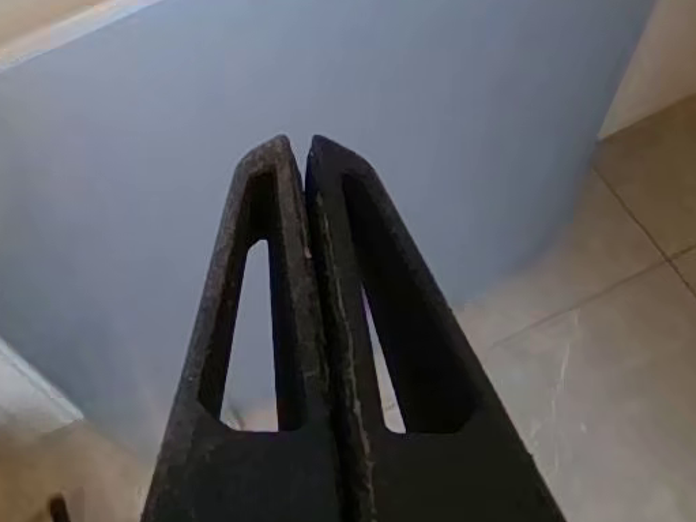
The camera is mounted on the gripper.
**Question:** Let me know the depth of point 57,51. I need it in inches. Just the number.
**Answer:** 18.1

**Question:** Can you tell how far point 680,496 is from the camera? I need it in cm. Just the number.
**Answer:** 113.7

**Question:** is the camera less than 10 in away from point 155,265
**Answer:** no

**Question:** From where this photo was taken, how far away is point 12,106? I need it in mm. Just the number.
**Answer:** 475

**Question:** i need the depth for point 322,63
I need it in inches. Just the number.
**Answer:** 23.4

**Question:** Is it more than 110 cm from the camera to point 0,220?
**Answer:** no

